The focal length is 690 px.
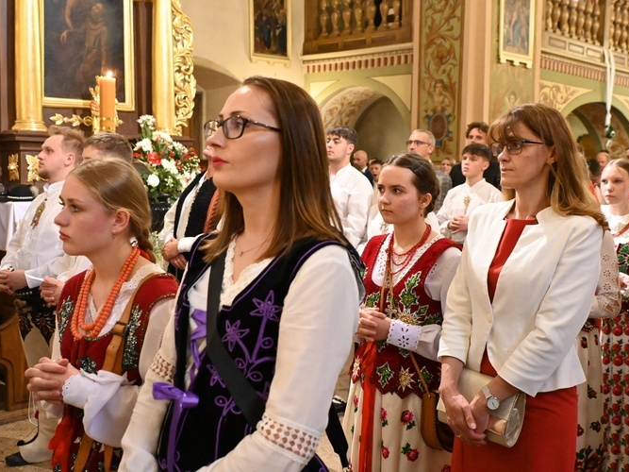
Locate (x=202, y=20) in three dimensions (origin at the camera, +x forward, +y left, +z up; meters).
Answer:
(10.15, 1.65, 3.17)

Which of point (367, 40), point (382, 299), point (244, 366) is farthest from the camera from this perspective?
point (367, 40)

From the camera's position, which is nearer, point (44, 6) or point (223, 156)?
point (223, 156)

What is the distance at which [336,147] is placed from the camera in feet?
17.7

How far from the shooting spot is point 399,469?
2399 millimetres

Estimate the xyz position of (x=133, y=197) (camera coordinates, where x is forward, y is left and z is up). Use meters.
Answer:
(2.12, 0.56, 0.12)

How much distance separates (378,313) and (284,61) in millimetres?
9478

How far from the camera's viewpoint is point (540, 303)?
2020 millimetres

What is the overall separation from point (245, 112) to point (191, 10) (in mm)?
9252

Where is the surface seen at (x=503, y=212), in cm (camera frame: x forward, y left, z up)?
(225, -61, 8)

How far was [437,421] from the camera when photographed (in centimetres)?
234

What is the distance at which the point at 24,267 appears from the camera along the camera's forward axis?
11.8 feet

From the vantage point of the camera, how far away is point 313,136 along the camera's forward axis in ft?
4.73

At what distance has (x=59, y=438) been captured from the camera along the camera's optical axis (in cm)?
198

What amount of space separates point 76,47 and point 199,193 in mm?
3426

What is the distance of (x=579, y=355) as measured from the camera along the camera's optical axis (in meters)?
3.10

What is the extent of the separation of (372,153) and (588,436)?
10.9m

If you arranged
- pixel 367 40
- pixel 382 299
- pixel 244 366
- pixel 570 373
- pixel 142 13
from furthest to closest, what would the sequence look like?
pixel 367 40 → pixel 142 13 → pixel 382 299 → pixel 570 373 → pixel 244 366

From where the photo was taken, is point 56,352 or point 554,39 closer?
point 56,352

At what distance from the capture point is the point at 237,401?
1350mm

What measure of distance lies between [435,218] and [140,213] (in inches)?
75.3

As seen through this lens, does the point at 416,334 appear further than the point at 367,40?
No

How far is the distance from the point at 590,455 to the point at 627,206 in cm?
141
